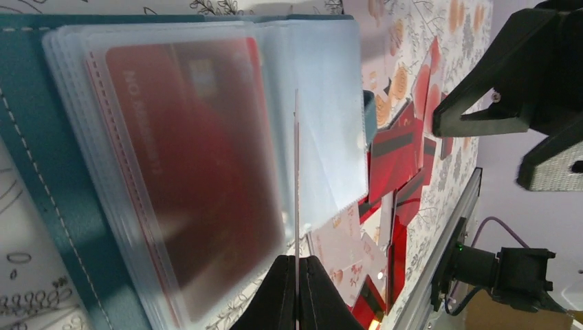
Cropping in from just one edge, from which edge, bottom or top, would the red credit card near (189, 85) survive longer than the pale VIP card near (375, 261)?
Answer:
bottom
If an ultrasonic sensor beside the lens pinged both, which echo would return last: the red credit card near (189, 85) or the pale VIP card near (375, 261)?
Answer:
the pale VIP card
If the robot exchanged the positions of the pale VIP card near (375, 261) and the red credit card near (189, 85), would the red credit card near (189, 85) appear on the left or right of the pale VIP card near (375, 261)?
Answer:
right
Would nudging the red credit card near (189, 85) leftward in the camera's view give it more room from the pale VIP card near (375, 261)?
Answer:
yes
